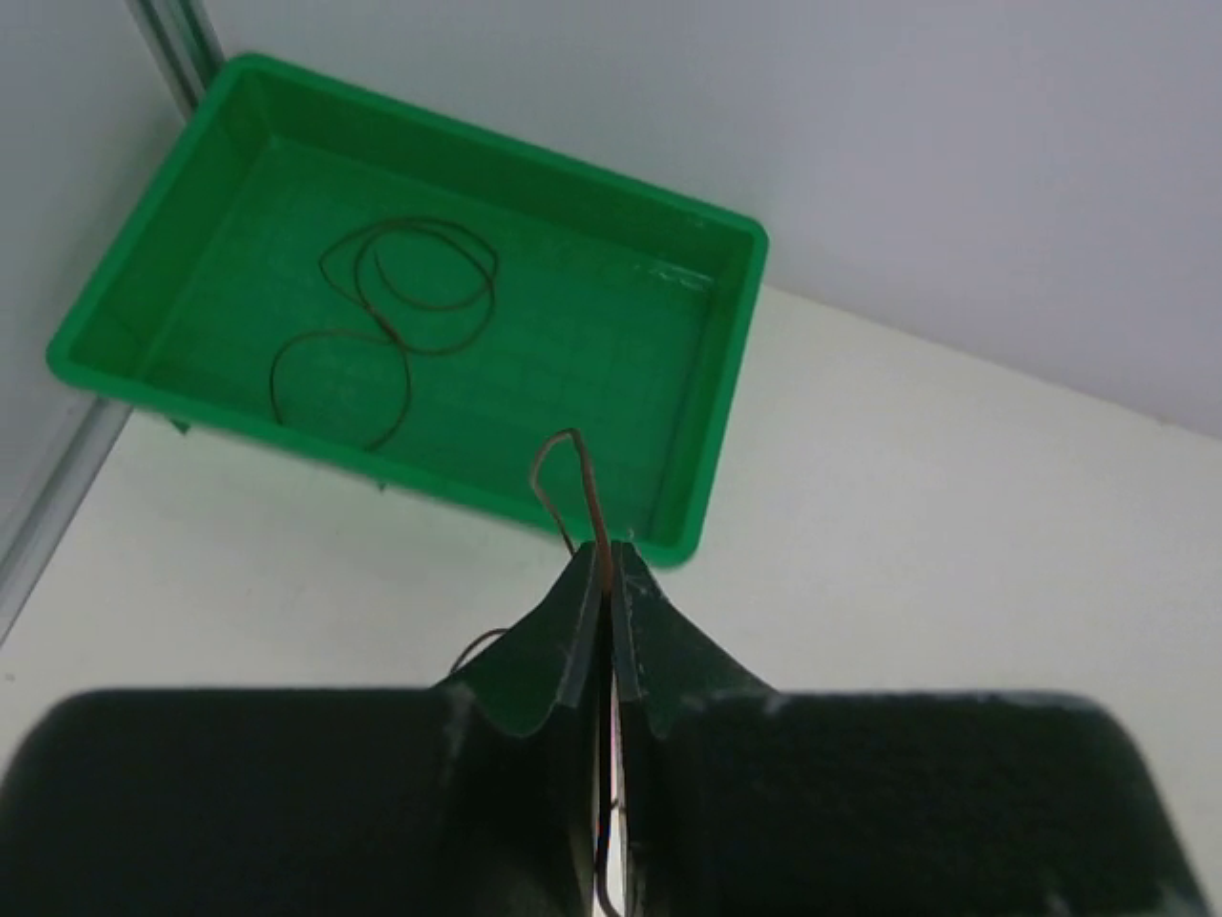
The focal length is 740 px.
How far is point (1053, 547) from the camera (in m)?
0.513
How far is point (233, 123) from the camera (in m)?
0.487
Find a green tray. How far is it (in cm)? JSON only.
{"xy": [613, 339], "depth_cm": 52.1}
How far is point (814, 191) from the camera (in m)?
0.461
